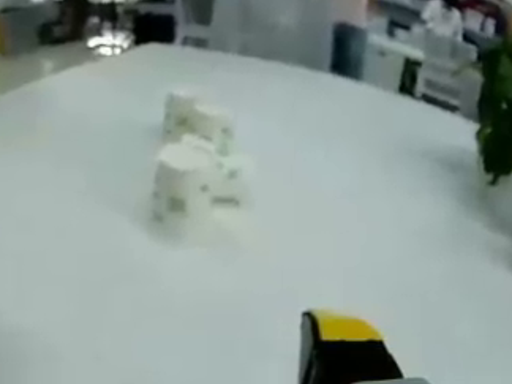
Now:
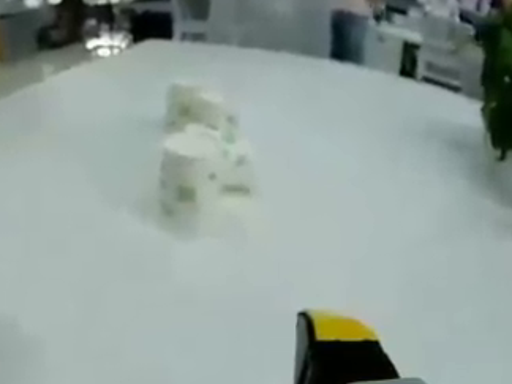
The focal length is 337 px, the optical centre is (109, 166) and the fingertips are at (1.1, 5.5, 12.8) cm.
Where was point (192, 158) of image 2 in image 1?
[184, 171]
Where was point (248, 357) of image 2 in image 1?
[234, 365]
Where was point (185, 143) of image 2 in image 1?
[179, 154]
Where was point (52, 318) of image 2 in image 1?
[45, 320]
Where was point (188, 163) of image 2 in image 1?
[180, 176]
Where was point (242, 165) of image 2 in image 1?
[234, 178]
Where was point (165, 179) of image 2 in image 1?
[157, 190]
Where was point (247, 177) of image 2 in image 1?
[238, 190]
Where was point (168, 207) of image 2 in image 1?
[160, 216]
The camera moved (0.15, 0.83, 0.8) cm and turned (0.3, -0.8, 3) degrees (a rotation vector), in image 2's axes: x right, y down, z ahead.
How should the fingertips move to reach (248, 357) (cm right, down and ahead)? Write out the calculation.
In image 1: (234, 365)
Lens distortion: too large to triangulate
Depth ~ 18.9 cm
Right of the camera ~ 9.5 cm
Down from the camera ~ 13.1 cm
From the fingertips = (right, down, depth) - fingertips = (9.5, 13.1, 18.9) - (1.1, 5.5, 12.8) = (8.4, 7.6, 6.1) cm
Between the fingers? no
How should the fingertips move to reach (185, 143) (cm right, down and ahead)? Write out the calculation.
In image 1: (179, 154)
Lens distortion: small
Without the rotation = (179, 154) rotated by (-0.3, 0.8, -3) degrees = (183, 152)
Shift in y = 152 - 143 = 9 px, too small to triangulate
Depth ~ 29.4 cm
Right of the camera ~ 6.8 cm
Down from the camera ~ -2.1 cm
From the fingertips = (right, down, depth) - fingertips = (6.8, -2.1, 29.4) - (1.1, 5.5, 12.8) = (5.7, -7.6, 16.6) cm
Between the fingers? no
